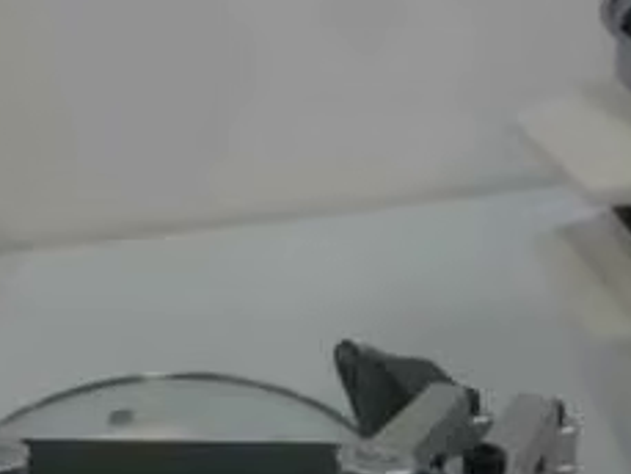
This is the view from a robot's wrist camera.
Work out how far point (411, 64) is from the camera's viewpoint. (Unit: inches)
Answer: 27.5in.
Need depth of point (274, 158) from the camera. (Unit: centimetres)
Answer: 72.5cm.
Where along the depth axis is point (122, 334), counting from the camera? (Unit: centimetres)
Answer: 60.9cm.
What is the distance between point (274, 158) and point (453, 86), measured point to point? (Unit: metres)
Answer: 0.145m.
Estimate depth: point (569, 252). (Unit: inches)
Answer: 15.3in.
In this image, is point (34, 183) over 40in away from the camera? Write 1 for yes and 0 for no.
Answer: 0
